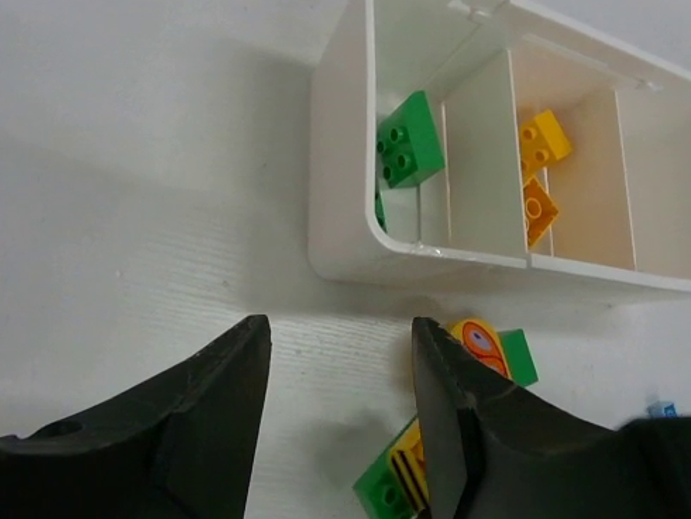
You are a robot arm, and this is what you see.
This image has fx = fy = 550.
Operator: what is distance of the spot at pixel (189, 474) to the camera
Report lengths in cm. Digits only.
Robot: 8.2
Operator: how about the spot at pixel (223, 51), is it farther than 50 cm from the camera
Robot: no
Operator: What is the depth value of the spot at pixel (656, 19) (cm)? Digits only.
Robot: 50.9
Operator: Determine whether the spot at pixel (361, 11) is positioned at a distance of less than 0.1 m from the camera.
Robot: no
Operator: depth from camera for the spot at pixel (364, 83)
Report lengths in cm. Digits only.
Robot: 22.6
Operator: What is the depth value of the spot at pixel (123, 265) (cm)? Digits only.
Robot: 25.4
